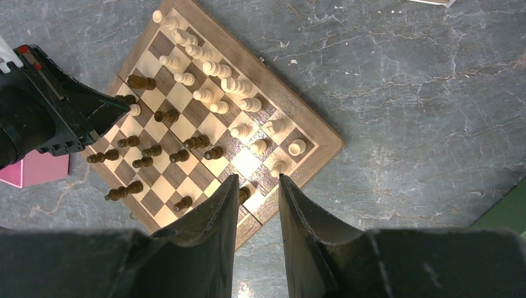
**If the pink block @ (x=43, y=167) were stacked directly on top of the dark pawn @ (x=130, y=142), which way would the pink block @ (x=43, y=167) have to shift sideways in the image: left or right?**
right

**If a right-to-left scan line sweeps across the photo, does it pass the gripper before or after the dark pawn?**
before

